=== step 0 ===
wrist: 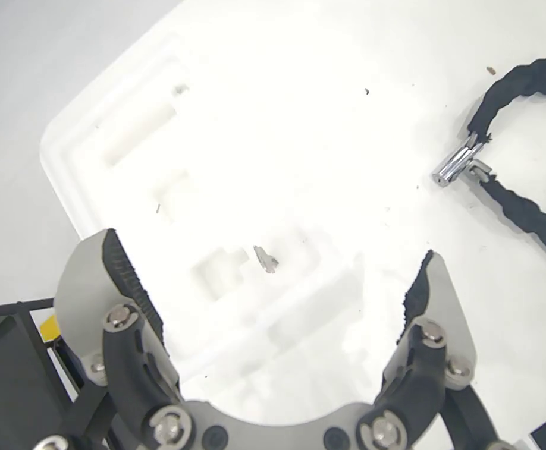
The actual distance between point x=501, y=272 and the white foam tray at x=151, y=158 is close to 0.359 m.
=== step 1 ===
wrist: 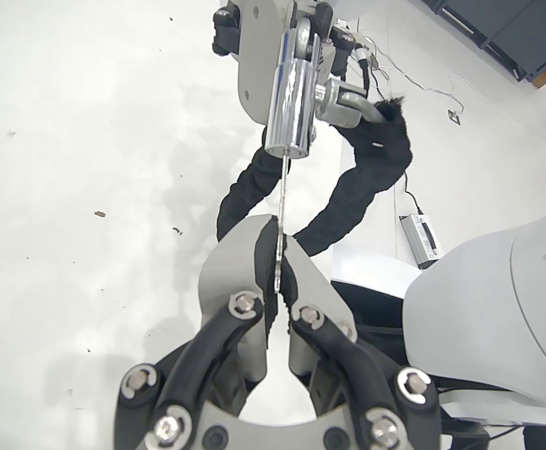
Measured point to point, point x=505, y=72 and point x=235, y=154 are 4.695 m apart.
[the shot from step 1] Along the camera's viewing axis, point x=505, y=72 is 3.493 m out.
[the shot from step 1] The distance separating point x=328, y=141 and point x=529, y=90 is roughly 4.865 m.
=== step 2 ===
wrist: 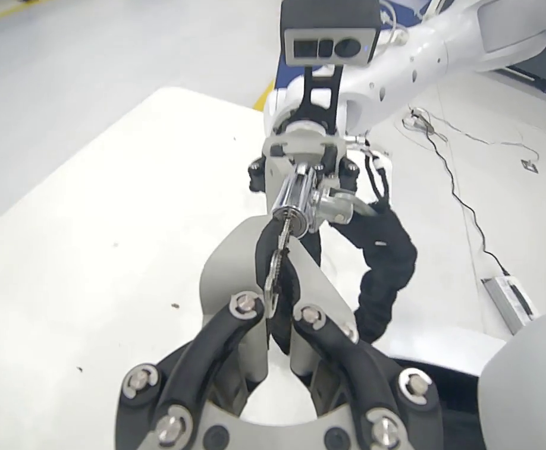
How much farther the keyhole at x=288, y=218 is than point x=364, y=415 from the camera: 0.083 m.
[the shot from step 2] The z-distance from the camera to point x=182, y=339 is 0.344 m.
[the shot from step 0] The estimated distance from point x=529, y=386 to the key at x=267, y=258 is 0.266 m.
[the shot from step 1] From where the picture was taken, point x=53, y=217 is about 0.286 m away.
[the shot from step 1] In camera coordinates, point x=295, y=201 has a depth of 0.423 m.
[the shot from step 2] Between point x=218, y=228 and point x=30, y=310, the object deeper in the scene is point x=218, y=228.
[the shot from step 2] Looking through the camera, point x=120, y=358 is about 0.318 m away.
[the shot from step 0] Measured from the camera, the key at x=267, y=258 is 0.256 m away.
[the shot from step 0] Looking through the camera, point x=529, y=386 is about 0.232 m away.
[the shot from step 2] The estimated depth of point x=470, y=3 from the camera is 0.348 m.
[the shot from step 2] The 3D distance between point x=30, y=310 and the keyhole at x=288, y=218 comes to 0.378 m.
